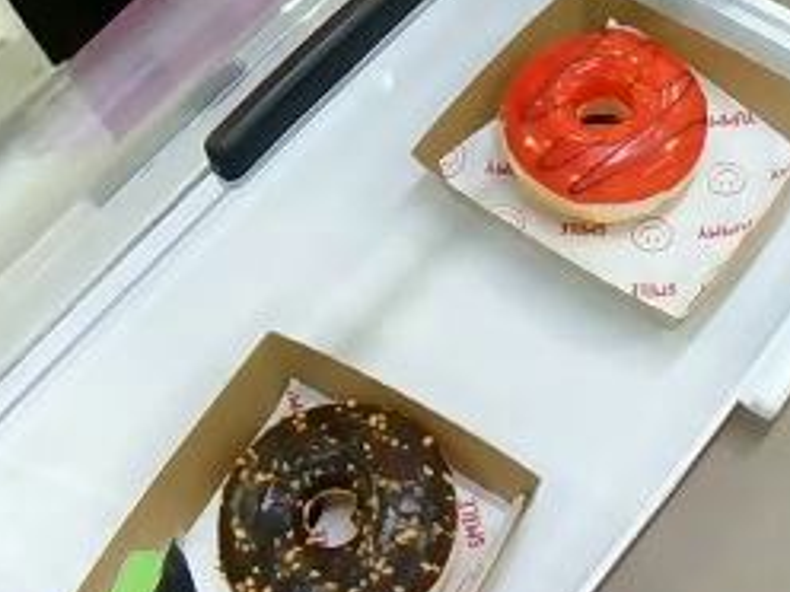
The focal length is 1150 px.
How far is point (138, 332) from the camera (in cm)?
50.1
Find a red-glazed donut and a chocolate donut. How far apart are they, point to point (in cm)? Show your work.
Red-glazed donut: pixel (606, 116), depth ~ 51.1 cm
Chocolate donut: pixel (351, 450), depth ~ 42.4 cm
Gap across the image ~ 16.7 cm
Depth gap = 51.1 - 42.4 = 8.7 cm
Total distance = sqrt(gap across the image**2 + depth gap**2) = sqrt(16.7**2 + 8.7**2) = 18.8 cm
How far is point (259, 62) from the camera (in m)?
0.342
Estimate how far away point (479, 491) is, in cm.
44.5
